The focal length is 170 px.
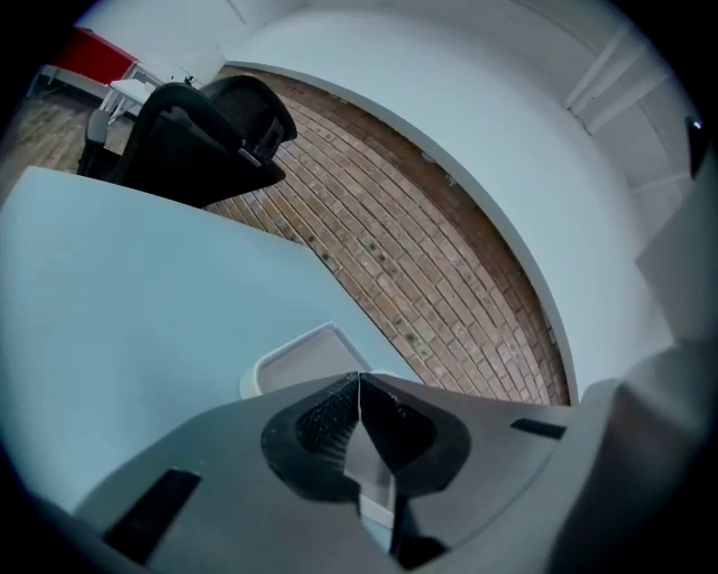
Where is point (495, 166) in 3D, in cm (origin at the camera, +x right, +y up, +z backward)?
(56.1, 50.5, -49.8)

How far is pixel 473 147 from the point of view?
1.657ft

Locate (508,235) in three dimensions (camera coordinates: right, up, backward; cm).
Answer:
(62.2, 21.8, -55.8)

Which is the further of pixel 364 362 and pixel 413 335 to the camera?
pixel 413 335

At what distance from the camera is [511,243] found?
575mm

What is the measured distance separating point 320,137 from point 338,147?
146 mm

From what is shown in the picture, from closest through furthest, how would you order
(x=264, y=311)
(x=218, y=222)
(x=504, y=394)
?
1. (x=264, y=311)
2. (x=218, y=222)
3. (x=504, y=394)

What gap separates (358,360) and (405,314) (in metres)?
0.446

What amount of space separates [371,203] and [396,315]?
0.514 m

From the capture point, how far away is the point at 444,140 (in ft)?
1.709

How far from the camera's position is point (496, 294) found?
65.3 centimetres

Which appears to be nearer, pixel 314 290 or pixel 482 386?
pixel 314 290

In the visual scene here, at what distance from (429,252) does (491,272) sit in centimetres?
31.4

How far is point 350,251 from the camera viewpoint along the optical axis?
0.736 m

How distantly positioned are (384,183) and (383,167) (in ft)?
0.291

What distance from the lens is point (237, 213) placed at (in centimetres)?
82.1

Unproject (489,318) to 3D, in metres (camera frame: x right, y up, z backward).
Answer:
(0.597, -0.144, -0.663)

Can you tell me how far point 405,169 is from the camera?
68.5cm

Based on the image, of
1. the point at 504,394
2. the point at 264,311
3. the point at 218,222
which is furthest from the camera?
the point at 504,394

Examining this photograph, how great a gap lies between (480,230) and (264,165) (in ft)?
2.849

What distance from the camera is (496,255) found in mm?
644

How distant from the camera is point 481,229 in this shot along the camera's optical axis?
0.648 metres

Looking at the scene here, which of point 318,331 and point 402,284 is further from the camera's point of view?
point 402,284
